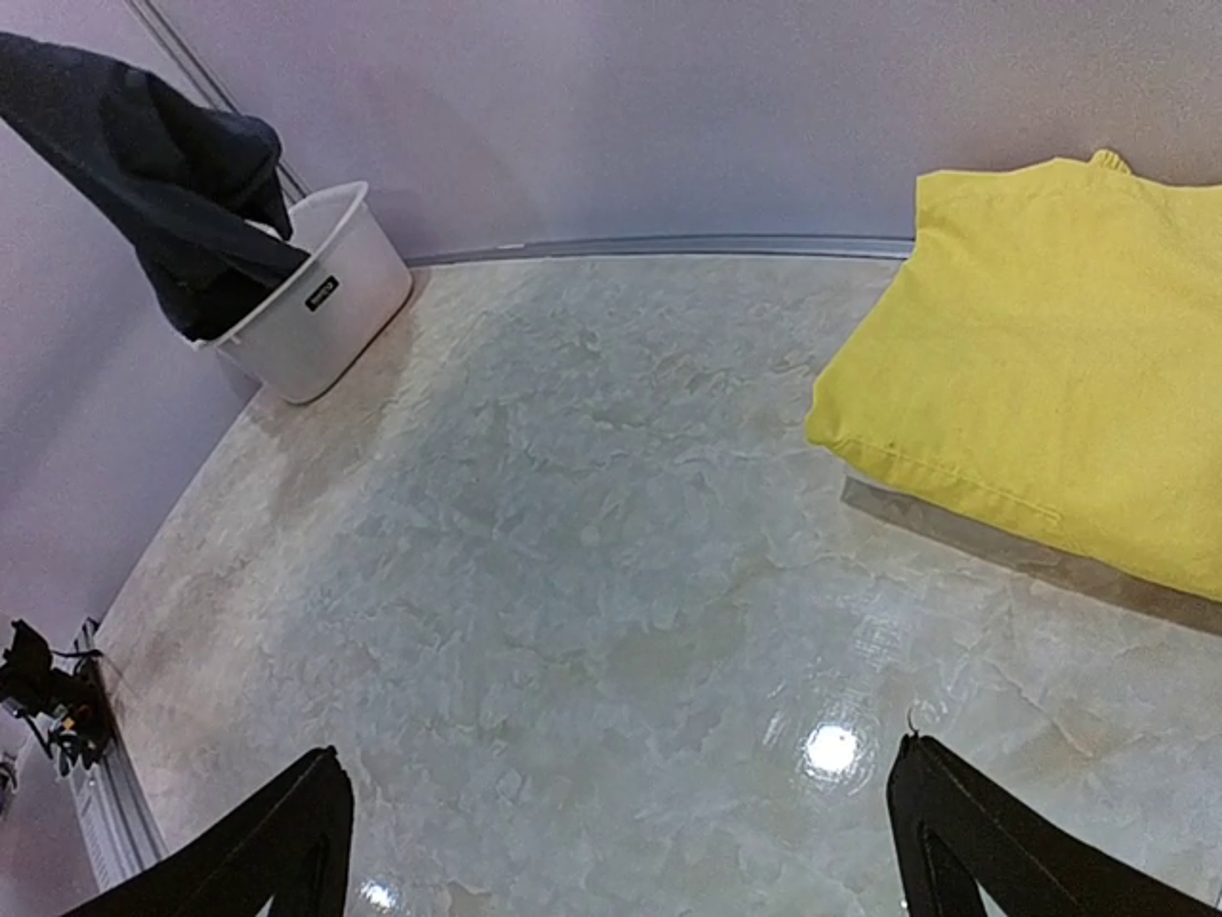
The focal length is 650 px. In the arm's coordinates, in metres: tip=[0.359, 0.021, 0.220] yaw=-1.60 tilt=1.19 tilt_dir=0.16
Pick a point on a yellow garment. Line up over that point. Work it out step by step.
Yellow garment: at (1051, 383)
Going straight down, the gripper lands at: (830, 861)
Gap right in the image ≈ 0.153 m
Gap up in the image ≈ 0.166 m
Image right, in the arm's axes = (cos(yaw), sin(yaw)) = (cos(-1.60), sin(-1.60)) = (-0.029, -1.000)
Image up, in the arm's axes = (-sin(yaw), cos(yaw)) = (1.000, -0.029)
Move = gap right × image right + gap up × image up = 0.153 × (-0.029, -1.000) + 0.166 × (1.000, -0.029) = (0.162, -0.158) m
Target = tip + move = (0.359, 0.021) + (0.162, -0.158) = (0.521, -0.137) m
Length of the move = √(0.162² + (-0.158)²) = 0.226 m
Already lined up (within 0.02 m)? 0.226 ≥ 0.02, so no
